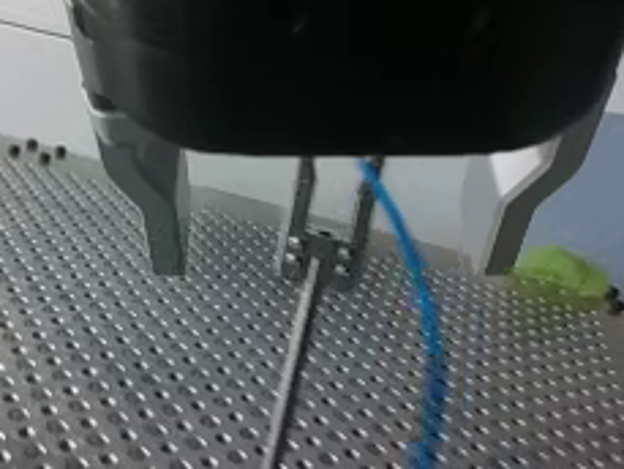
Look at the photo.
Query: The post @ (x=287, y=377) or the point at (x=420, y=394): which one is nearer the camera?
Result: the post @ (x=287, y=377)
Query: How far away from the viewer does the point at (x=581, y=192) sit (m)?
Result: 0.928 metres
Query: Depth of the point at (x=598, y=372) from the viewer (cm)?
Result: 54.6 centimetres
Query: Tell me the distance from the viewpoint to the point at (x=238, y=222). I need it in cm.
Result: 67.4 centimetres
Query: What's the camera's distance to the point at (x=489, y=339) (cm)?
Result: 55.7 centimetres
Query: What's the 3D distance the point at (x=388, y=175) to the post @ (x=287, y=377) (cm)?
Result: 86.3 centimetres
